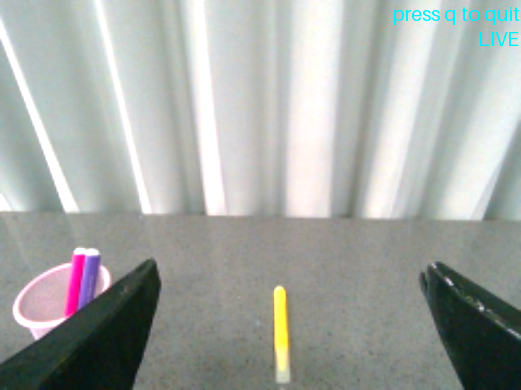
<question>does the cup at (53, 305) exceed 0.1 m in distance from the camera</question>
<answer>yes</answer>
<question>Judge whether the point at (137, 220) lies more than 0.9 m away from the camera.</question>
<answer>no</answer>
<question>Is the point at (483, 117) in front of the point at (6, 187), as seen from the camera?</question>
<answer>yes</answer>
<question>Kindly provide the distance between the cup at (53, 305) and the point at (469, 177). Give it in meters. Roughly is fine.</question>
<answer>about 0.68 m</answer>
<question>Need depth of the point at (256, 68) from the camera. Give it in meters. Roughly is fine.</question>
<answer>about 0.53 m</answer>
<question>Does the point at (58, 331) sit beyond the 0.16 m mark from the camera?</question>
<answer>no</answer>
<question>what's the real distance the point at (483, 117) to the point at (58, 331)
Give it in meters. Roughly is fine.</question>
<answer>about 0.65 m</answer>
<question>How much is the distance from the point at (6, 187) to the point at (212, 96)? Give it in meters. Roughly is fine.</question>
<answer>about 0.48 m</answer>
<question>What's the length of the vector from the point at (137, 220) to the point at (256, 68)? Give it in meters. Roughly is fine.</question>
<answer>about 0.37 m</answer>
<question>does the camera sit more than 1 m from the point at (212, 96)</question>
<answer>no</answer>
